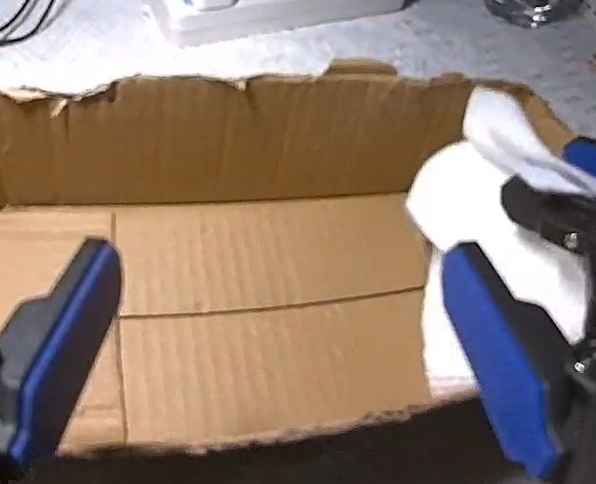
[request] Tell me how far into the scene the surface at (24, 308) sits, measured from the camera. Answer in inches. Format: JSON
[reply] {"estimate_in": 3.5}
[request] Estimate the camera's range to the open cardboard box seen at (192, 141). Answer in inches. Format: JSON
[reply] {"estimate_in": 8.4}
